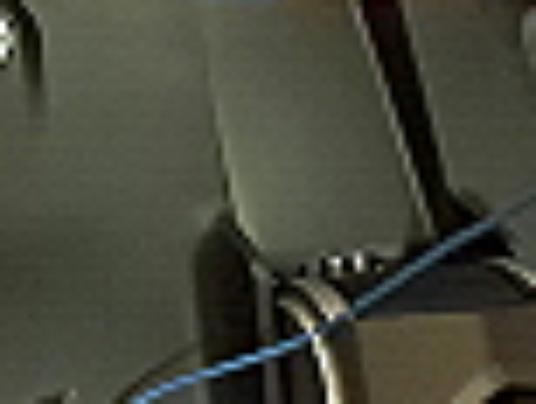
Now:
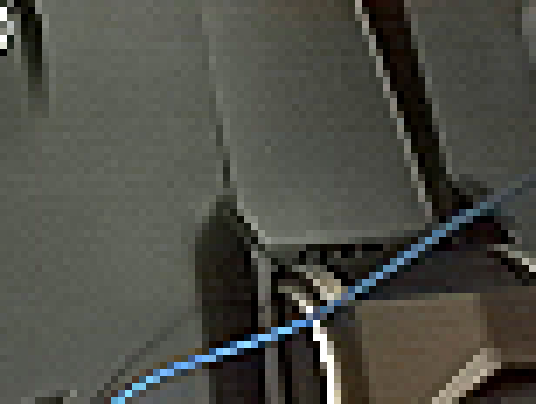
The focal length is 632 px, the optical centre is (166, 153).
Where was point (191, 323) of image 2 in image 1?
[190, 338]
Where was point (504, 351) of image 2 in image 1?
[506, 373]
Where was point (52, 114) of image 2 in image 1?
[52, 128]
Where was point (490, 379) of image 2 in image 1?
[491, 399]
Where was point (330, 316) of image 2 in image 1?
[331, 332]
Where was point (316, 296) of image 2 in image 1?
[316, 310]
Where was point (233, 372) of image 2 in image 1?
[232, 387]
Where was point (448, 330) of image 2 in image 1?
[448, 348]
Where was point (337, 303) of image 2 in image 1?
[338, 318]
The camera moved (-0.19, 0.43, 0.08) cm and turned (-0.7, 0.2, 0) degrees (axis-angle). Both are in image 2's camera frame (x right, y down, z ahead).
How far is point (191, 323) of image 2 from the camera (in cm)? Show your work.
In image 1: (190, 338)
Lens distortion: small
Without the rotation = (190, 338) rotated by (0.7, -0.2, 0) degrees = (188, 330)
Parallax in y = 330 - 323 = 7 px, too small to triangulate
Depth: about 41.4 cm
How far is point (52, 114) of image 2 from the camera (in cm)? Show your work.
In image 1: (52, 128)
Lens distortion: small
Without the rotation = (52, 128) rotated by (0.7, -0.2, 0) degrees = (50, 120)
Parallax in y = 120 - 114 = 6 px, too small to triangulate
Depth: about 43.9 cm
